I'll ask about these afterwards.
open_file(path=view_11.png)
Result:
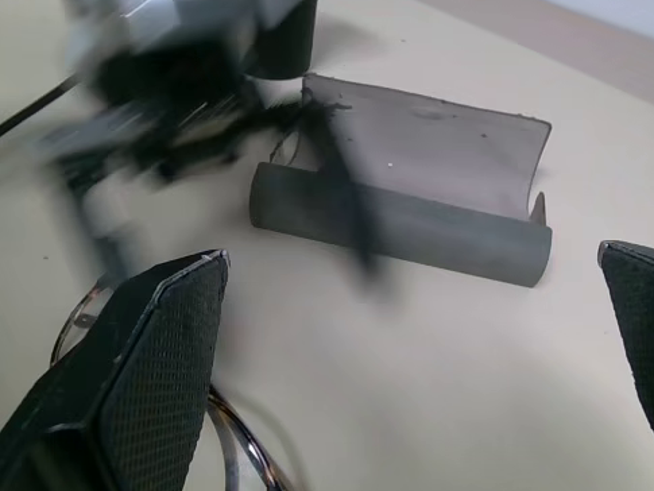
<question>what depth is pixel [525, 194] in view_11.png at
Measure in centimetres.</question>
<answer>31.0 cm from the camera.</answer>
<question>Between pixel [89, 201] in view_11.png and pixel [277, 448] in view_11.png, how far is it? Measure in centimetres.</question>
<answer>About 11.2 cm apart.</answer>
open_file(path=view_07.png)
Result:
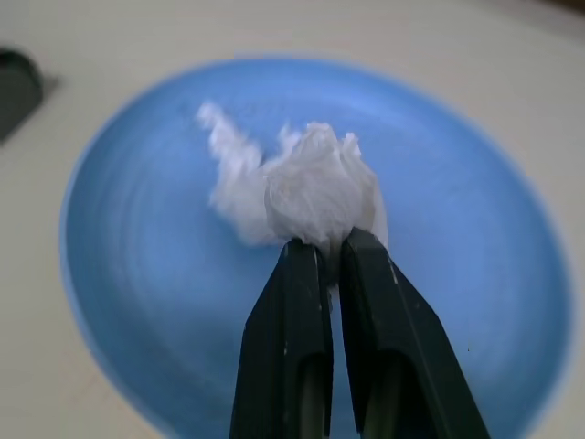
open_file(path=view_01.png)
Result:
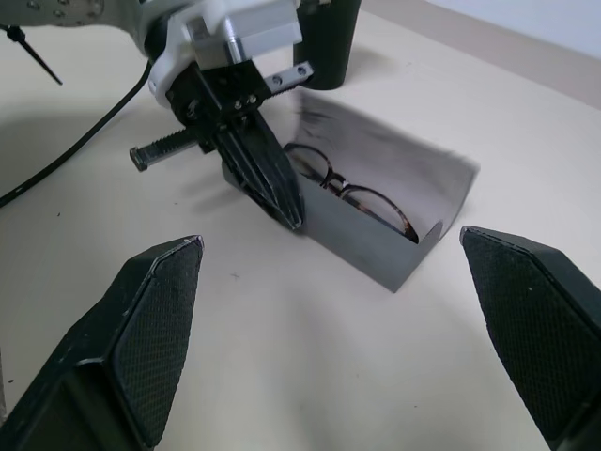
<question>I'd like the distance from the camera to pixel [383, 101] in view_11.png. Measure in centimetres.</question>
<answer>31.1 cm or so.</answer>
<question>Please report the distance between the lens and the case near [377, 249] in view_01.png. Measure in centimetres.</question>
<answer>The case near [377, 249] in view_01.png sits about 22.1 cm away.</answer>
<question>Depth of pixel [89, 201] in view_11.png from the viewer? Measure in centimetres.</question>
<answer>Close to 18.7 cm.</answer>
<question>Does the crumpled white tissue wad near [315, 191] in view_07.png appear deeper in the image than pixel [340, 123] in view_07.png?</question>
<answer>No</answer>
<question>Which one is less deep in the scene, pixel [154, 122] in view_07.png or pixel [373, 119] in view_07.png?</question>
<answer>Pixel [154, 122] in view_07.png is nearer the lens.</answer>
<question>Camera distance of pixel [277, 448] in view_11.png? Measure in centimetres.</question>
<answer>Depth: 20.3 cm.</answer>
